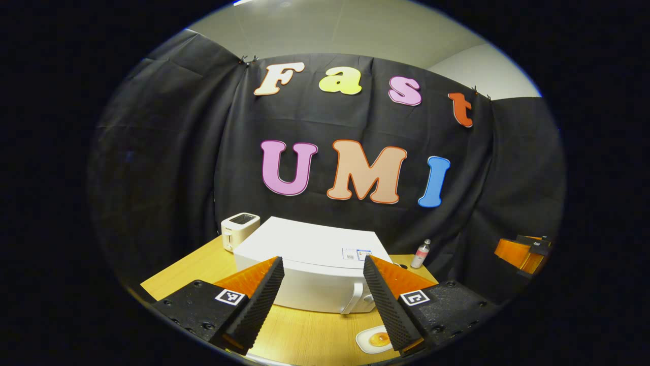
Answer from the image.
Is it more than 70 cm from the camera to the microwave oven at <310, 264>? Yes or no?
No.
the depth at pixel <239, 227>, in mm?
578 mm.
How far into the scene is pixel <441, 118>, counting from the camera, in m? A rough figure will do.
0.61 m.
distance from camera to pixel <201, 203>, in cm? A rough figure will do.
73 cm.
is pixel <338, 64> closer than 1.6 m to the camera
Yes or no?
Yes.
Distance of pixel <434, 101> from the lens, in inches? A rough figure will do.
23 in.
